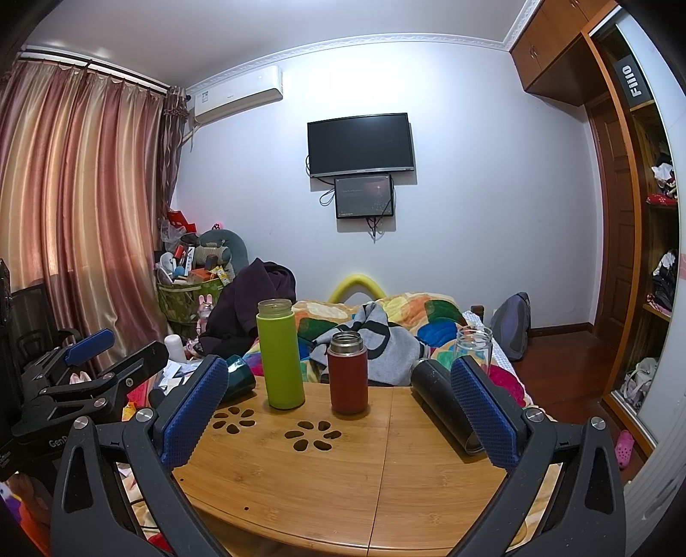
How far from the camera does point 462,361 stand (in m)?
0.103

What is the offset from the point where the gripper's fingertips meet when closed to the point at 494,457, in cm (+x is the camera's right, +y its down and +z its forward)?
(5.5, 2.5, -6.3)

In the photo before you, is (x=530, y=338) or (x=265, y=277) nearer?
(x=265, y=277)

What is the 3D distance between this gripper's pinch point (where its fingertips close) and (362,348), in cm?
26.3

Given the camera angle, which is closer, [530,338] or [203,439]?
[203,439]

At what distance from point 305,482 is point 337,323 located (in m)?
0.801

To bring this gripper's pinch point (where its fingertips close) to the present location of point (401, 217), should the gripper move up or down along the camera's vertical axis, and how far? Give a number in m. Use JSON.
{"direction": "up", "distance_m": 0.513}

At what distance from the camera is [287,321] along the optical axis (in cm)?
39.5

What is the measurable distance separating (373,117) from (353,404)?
6.104 ft

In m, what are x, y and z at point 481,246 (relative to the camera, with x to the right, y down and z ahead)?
(1.044, -0.277, 1.710)

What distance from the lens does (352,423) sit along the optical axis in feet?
1.200

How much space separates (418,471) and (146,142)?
2662 millimetres

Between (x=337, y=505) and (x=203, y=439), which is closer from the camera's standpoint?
(x=337, y=505)

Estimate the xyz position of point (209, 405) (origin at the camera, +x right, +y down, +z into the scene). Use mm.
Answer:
(-52, 49, 92)

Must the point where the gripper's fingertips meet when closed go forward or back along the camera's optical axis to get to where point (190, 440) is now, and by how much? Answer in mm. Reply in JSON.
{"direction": "back", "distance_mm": 55}

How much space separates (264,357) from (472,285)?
177.8 cm

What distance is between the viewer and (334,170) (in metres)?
1.759

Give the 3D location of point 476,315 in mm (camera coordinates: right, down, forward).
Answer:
(695, 154, 1194)

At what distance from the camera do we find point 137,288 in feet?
5.152

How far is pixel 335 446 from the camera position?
12.36 inches

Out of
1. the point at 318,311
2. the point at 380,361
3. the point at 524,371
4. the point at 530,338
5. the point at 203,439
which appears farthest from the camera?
the point at 530,338

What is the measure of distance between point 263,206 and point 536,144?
89.75 inches

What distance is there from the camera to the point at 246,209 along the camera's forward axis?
6.619ft

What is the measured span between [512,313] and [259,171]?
217.6cm

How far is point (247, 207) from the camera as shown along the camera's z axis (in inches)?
79.20

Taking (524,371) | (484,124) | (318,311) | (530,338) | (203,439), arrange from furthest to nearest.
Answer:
(530,338), (484,124), (524,371), (318,311), (203,439)

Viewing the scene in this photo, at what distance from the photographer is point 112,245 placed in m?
1.384
